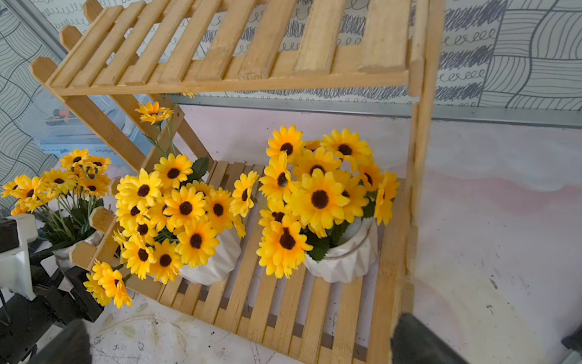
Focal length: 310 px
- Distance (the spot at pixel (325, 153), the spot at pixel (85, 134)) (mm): 496
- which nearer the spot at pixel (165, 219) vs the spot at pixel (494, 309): spot at pixel (165, 219)
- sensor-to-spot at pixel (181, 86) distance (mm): 191
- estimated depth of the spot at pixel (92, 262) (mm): 293
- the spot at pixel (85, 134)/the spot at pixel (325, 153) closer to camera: spot at pixel (325, 153)
